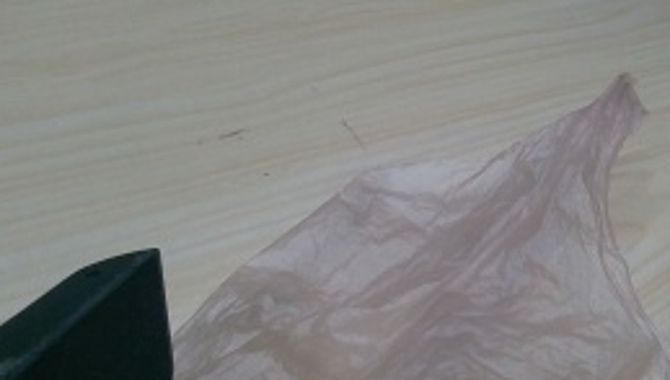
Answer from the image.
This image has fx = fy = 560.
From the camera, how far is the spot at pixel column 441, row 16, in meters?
0.313 meters or so.
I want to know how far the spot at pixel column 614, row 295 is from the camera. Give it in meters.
0.182 meters or so.
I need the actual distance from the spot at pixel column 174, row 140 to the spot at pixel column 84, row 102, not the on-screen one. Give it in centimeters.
approx 4.4 centimeters
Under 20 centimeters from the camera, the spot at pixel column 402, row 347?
yes
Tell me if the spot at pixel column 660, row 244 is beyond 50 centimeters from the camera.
no
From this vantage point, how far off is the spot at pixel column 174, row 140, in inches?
Looks like 8.8 inches.
